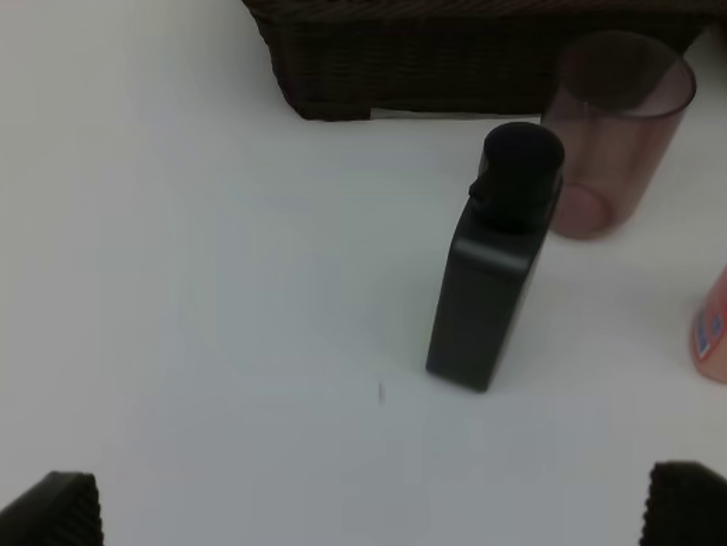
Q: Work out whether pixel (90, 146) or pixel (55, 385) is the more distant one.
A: Pixel (90, 146)
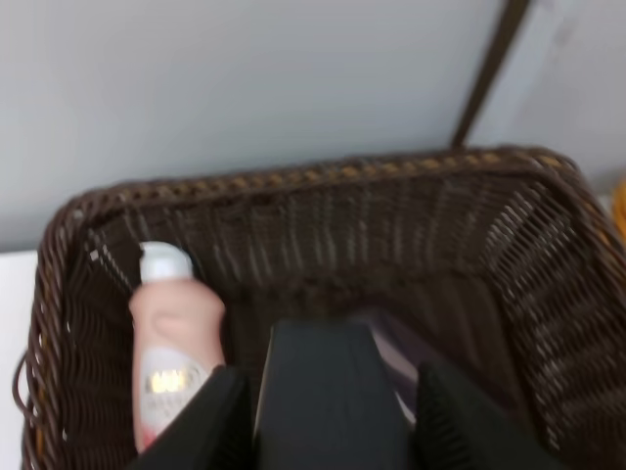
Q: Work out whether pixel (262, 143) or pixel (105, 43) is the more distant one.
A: Pixel (262, 143)
